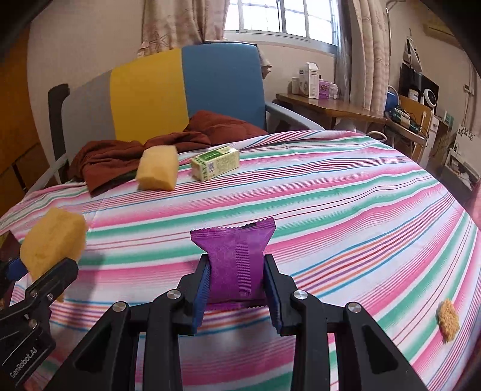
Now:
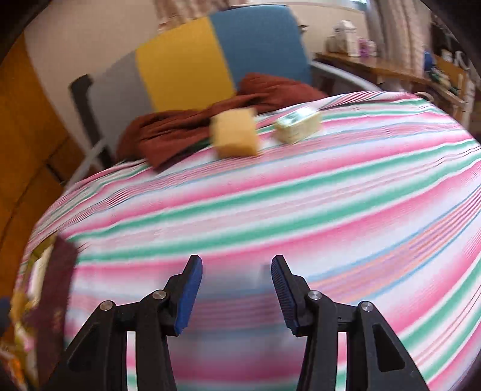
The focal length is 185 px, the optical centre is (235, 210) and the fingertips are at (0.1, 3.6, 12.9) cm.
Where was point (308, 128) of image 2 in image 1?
[223, 166]
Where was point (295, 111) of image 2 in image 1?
[216, 150]
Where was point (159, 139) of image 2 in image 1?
[99, 166]
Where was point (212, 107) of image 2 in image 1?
[148, 141]
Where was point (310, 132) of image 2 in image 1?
[226, 169]
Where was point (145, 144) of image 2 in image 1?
[87, 168]
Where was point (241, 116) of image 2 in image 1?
[165, 153]
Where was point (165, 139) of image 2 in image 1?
[103, 166]
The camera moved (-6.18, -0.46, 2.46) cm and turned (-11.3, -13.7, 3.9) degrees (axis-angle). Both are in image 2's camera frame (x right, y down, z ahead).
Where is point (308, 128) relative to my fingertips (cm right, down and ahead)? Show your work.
In image 1: (223, 166)
Lens distortion: too large to triangulate
Depth ≈ 22.3 cm
Right of the camera ≈ 10.0 cm
Down from the camera ≈ -11.3 cm
From the fingertips = (right, down, depth) - fingertips = (10.0, -11.3, 22.3) - (0.1, 3.6, 12.9) = (9.9, -14.9, 9.4) cm
Would the fingertips close on that exact spot? no
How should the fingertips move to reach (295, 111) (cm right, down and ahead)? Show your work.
In image 1: (216, 150)
Lens distortion: too large to triangulate
Depth ≈ 22.7 cm
Right of the camera ≈ 8.6 cm
Down from the camera ≈ -14.1 cm
From the fingertips = (right, down, depth) - fingertips = (8.6, -14.1, 22.7) - (0.1, 3.6, 12.9) = (8.5, -17.7, 9.8) cm
Would the fingertips close on that exact spot? no
